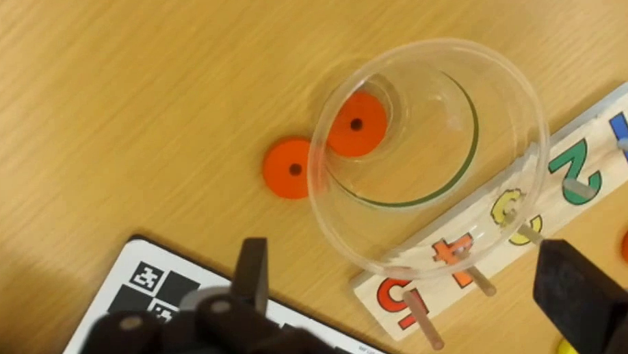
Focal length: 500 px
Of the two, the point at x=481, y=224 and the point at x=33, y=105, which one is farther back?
The point at x=481, y=224.
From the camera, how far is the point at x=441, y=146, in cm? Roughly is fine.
31 cm.
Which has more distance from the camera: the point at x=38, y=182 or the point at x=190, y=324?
The point at x=38, y=182.
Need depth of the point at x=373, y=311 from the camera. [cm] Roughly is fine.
32 cm.
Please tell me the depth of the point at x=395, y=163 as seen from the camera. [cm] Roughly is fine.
30 cm.
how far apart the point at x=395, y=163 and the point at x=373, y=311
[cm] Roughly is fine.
10 cm.
